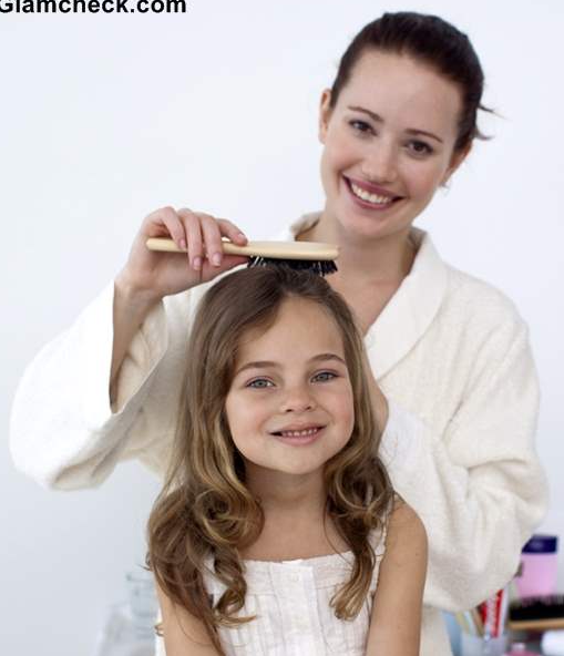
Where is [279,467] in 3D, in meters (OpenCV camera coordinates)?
(0.00, 0.13, 1.05)

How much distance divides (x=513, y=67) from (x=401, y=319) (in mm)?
706

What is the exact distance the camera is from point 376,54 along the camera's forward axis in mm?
1279

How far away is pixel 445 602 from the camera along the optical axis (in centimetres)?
124

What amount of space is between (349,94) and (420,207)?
0.15 meters

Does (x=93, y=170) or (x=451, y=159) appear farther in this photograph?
(x=93, y=170)

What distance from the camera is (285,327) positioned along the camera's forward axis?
3.55ft

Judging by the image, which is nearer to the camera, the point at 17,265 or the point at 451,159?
the point at 451,159

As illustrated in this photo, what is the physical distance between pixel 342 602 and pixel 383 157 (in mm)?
476

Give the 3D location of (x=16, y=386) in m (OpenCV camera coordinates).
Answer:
(-0.42, 0.09, 1.79)

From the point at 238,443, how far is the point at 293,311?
0.14m

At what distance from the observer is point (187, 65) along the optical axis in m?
1.78

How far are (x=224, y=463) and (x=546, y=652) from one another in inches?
33.0

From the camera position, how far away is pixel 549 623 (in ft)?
5.82

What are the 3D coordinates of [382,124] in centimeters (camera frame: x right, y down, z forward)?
(11, -22, 126)

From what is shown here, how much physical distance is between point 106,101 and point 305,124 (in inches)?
12.2

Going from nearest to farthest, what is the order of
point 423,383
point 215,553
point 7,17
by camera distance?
1. point 215,553
2. point 423,383
3. point 7,17

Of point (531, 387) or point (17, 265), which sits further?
point (17, 265)

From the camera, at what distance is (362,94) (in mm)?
1267

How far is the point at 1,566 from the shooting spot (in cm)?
183

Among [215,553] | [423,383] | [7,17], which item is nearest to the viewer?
[215,553]

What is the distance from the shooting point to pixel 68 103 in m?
1.76

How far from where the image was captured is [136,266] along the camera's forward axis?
1.06 meters
